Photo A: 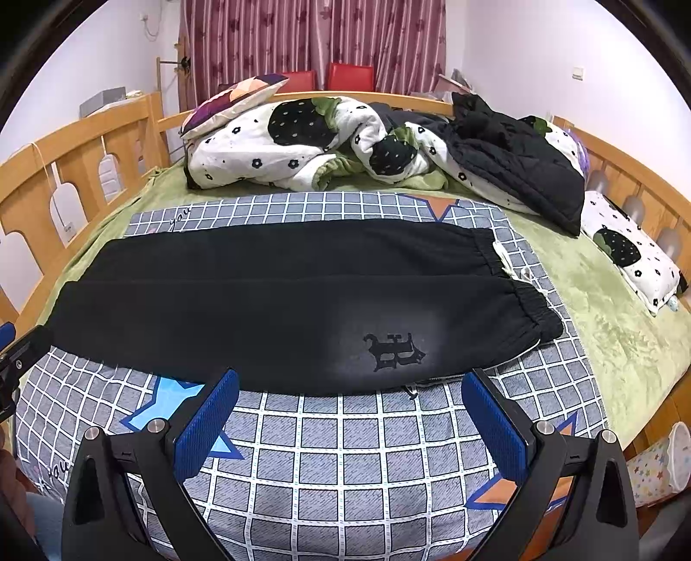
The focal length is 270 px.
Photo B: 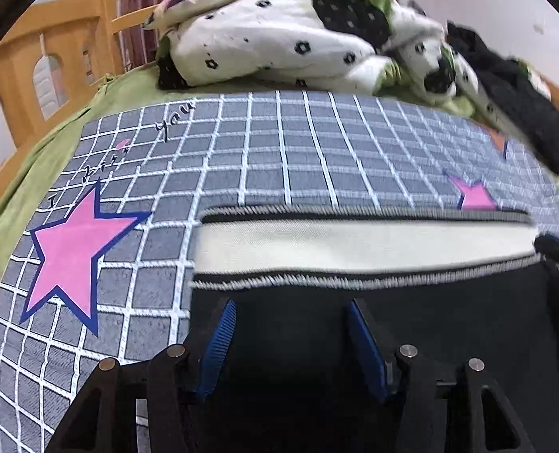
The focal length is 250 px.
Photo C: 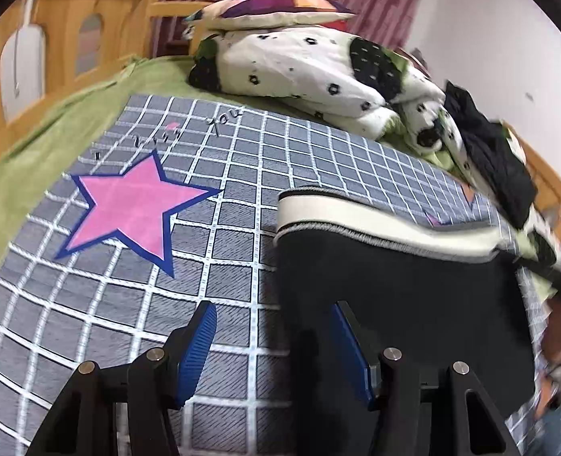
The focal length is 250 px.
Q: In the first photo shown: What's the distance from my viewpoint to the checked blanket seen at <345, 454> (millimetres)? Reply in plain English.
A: Close to 232 millimetres.
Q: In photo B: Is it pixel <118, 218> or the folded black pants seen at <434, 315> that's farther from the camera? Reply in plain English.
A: Pixel <118, 218> is farther.
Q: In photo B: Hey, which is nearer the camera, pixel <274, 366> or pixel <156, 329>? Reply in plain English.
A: Pixel <274, 366> is closest.
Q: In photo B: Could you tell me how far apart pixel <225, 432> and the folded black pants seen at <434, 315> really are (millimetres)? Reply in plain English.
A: I get 125 millimetres.
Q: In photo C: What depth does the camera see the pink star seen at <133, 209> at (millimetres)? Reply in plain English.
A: That's 219 millimetres.
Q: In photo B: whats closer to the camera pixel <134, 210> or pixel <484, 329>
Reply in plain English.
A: Pixel <484, 329> is the nearer one.
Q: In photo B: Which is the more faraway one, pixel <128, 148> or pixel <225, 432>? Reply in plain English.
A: Pixel <128, 148>.
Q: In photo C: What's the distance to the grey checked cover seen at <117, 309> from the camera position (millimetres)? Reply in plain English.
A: About 148 millimetres from the camera.
